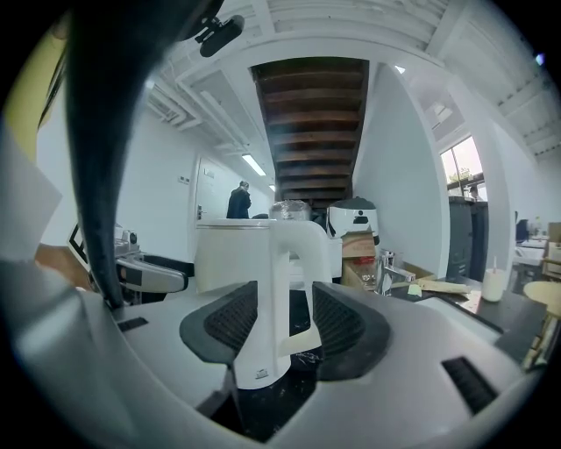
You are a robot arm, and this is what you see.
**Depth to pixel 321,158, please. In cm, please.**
182.2 centimetres

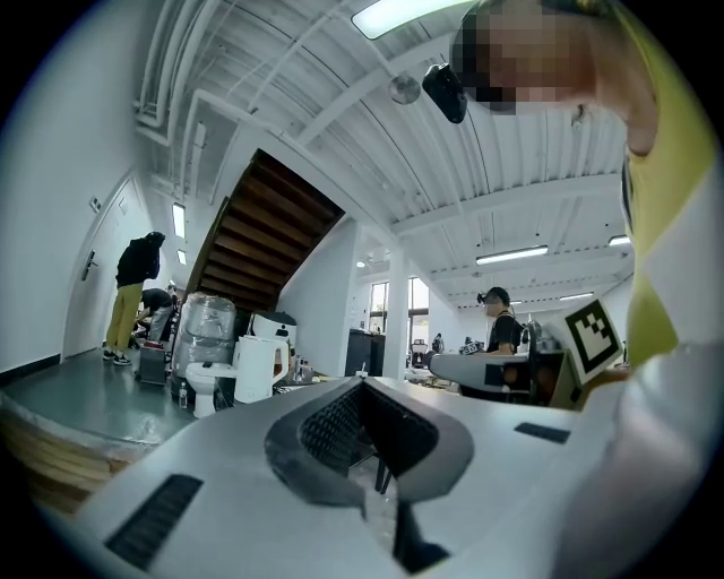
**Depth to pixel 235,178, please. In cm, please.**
148.7 centimetres

